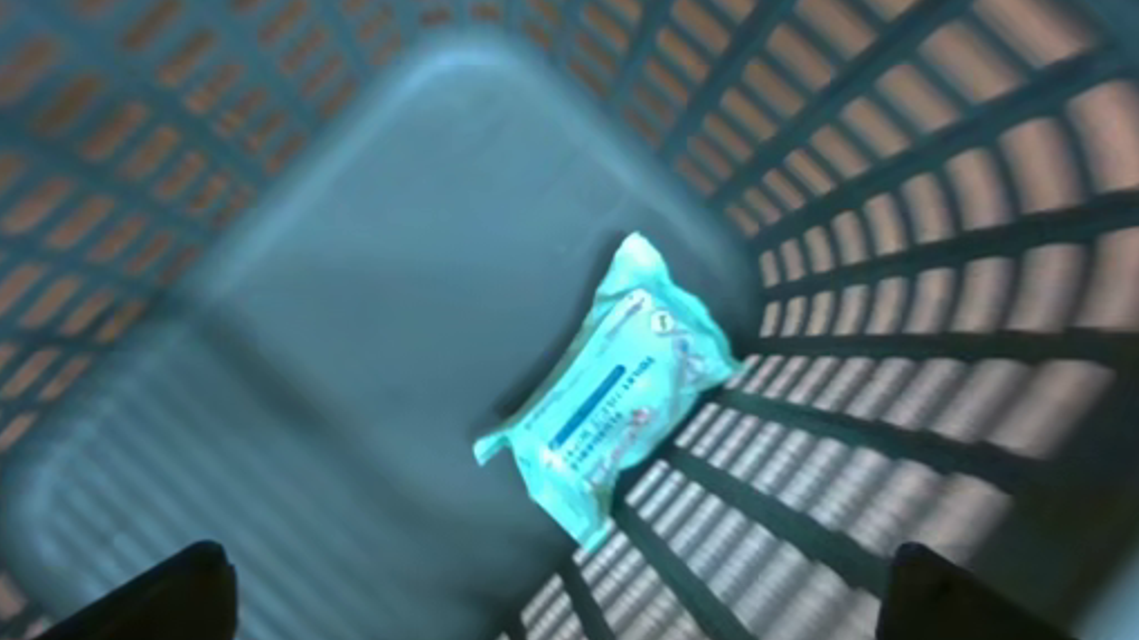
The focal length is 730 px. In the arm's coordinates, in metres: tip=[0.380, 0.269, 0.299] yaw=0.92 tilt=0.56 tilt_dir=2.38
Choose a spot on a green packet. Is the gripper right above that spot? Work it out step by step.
Green packet: pixel (650, 356)
Spot straight below the gripper: (508, 450)
Gap right in the picture ≈ 0.064 m
Gap up in the picture ≈ 0.045 m
Picture right, in the arm's axes = (cos(yaw), sin(yaw)) = (cos(0.92), sin(0.92)) = (0.606, 0.796)
Picture up, in the arm's axes = (-sin(yaw), cos(yaw)) = (-0.796, 0.606)
Move = gap right × picture right + gap up × picture up = 0.064 × (0.606, 0.796) + 0.045 × (-0.796, 0.606) = (0.003, 0.078) m
New position = tip + move = (0.380, 0.269) + (0.003, 0.078) = (0.383, 0.347) m
Length of the move = √(0.003² + 0.078²) = 0.078 m
Lined up (within 0.02 m)? 0.078 ≥ 0.02, so no
